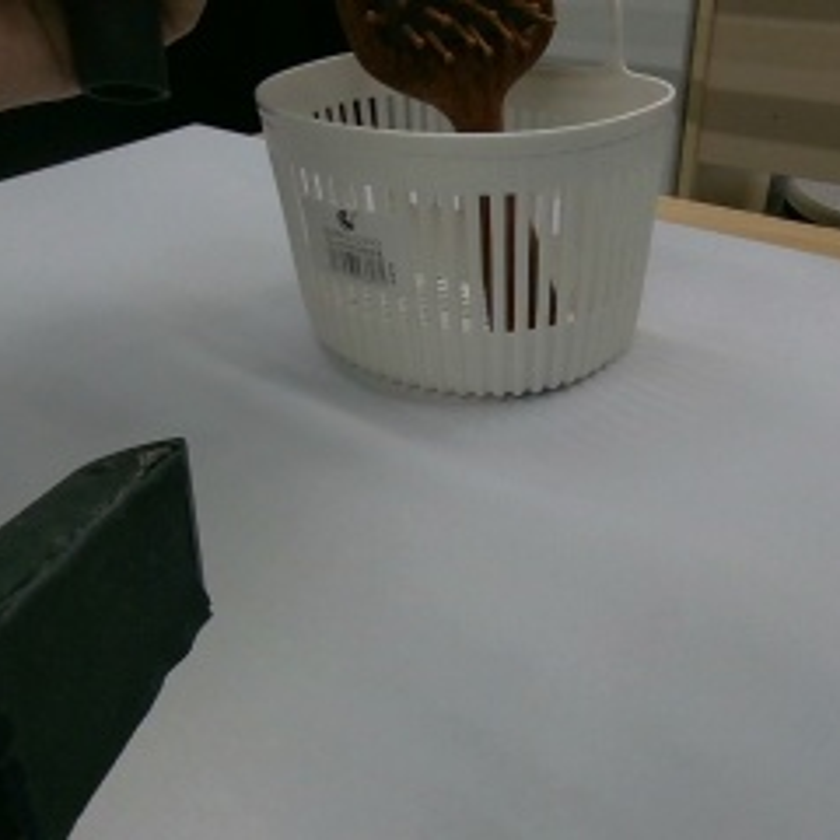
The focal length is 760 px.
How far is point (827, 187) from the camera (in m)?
1.90
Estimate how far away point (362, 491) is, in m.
0.25
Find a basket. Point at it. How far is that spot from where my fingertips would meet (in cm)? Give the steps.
Where the fingertips would meet: at (538, 463), depth ≈ 11.2 cm
Basket: at (470, 236), depth ≈ 25.2 cm
Ahead = object depth - fingertip depth = 25.2 - 11.2 = 14.0 cm
Right of the fingertips ≈ -1.1 cm
Down from the fingertips ≈ -6.7 cm
Total distance = √(ahead² + right² + down²) = √(14.0² + (-1.1)² + (-6.7)²) = 15.6 cm
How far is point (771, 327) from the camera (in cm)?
33.5
